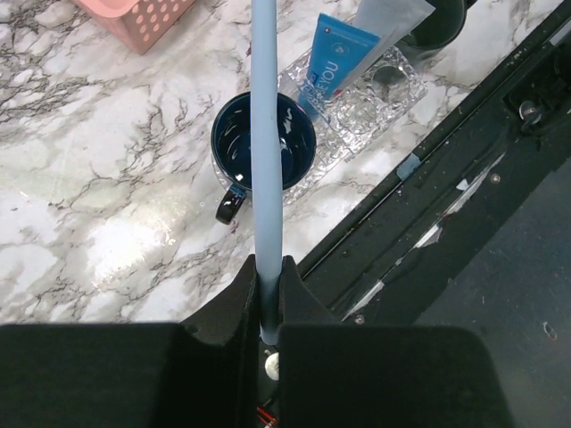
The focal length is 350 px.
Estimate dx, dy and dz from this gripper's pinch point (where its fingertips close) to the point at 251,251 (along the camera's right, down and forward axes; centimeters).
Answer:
(-3.3, 1.6, 22.8)

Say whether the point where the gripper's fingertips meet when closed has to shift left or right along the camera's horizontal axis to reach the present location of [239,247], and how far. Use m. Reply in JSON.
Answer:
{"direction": "left", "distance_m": 0.046}

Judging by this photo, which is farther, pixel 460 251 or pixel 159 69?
pixel 460 251

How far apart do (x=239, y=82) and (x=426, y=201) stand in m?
0.254

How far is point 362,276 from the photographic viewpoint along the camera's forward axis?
394 millimetres

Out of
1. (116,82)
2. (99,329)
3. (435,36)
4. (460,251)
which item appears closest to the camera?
(99,329)

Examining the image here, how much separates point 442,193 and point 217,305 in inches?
15.20

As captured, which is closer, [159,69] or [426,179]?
[159,69]

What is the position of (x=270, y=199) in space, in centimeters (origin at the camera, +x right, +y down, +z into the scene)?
(-0.5, -0.6, 10.7)

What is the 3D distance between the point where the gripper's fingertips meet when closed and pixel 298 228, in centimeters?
23.8

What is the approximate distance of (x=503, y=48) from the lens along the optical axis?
44.2 cm

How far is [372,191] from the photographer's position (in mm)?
404

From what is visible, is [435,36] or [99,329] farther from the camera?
[435,36]

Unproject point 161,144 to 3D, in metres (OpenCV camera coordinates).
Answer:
(-0.134, -0.078, 0.370)

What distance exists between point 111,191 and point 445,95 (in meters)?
0.400

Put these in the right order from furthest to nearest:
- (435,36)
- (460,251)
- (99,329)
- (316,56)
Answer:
(460,251), (435,36), (316,56), (99,329)

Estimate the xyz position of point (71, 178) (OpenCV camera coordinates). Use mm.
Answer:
(-221, -40, 354)

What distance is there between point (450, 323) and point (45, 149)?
0.478 meters

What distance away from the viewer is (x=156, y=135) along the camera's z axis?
0.370 m

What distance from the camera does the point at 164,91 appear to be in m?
0.374

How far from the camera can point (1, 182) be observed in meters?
0.344

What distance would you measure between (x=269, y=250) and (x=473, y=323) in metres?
0.386

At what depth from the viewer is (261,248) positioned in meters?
0.114

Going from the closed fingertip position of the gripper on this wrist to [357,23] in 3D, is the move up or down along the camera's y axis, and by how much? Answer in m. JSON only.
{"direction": "up", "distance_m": 0.177}

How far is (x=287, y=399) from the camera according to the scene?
0.099 ft

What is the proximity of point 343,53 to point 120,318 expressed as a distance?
32.4cm

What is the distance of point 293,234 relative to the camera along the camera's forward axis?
0.386 m
